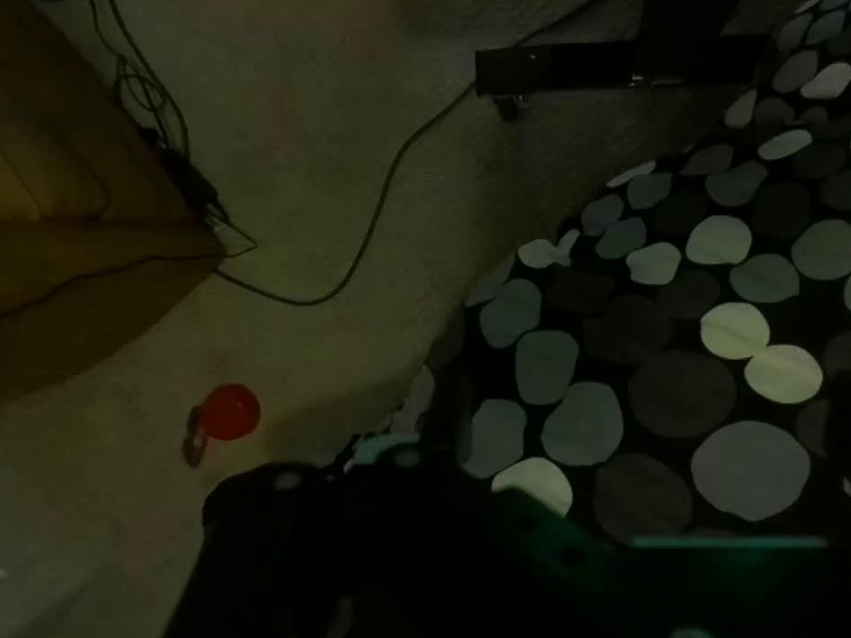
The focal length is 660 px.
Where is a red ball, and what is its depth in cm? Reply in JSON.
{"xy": [231, 407], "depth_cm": 143.6}
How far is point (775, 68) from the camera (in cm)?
65.7
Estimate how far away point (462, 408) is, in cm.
13.9
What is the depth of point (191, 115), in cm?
136.0
